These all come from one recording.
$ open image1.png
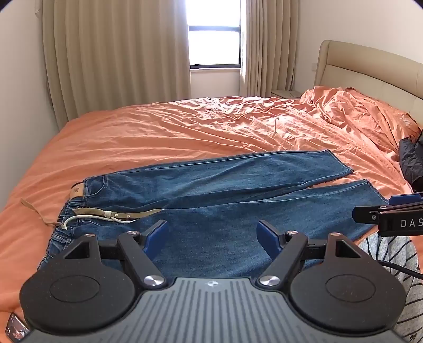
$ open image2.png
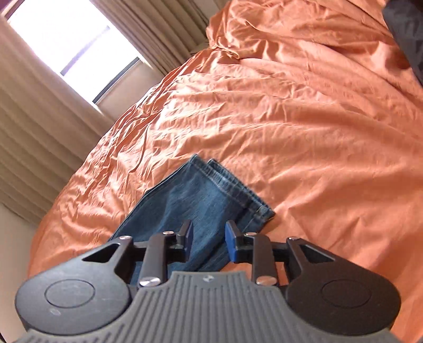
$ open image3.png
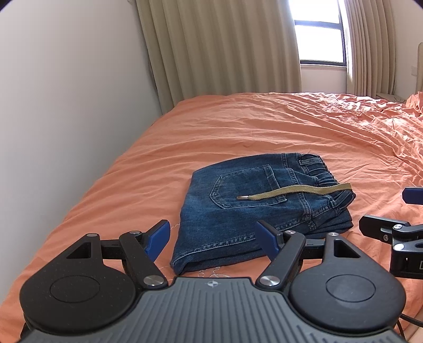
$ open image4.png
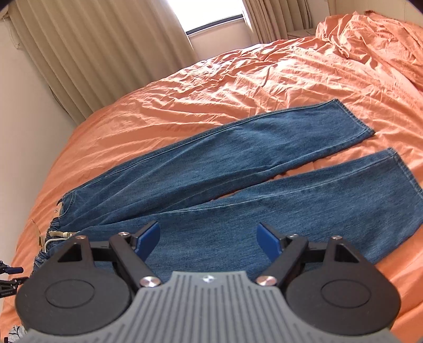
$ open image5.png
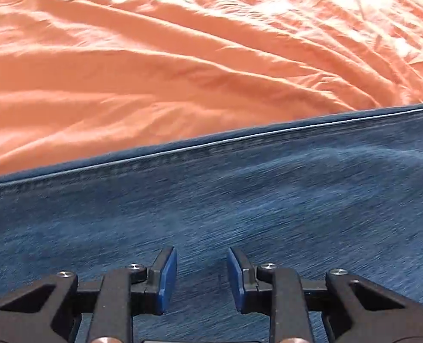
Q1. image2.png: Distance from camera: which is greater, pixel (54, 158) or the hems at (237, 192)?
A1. Pixel (54, 158)

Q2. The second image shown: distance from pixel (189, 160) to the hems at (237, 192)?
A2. 12.4 cm

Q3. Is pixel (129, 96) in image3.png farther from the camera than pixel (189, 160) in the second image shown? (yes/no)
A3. Yes

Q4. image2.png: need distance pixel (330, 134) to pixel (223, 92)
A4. 27.4 cm

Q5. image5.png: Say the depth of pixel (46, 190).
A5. 20.9 cm

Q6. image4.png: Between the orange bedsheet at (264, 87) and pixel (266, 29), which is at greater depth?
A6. Pixel (266, 29)

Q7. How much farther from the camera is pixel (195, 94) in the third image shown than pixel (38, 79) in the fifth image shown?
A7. 153.8 cm

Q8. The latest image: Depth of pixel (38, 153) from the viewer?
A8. 24.2 cm

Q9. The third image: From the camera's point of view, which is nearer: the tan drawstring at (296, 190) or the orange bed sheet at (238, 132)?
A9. The tan drawstring

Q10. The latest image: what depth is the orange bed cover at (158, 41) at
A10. 35.0 cm

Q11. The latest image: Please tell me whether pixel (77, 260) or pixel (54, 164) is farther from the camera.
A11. Pixel (54, 164)

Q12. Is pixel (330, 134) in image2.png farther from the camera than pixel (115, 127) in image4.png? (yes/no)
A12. No

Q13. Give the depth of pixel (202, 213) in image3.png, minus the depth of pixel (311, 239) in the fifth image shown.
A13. 14.1 cm

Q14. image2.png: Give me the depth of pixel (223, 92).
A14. 42.5 cm

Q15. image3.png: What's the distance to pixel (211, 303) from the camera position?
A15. 5.1 cm

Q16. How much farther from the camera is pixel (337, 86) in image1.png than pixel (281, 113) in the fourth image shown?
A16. 89.5 cm

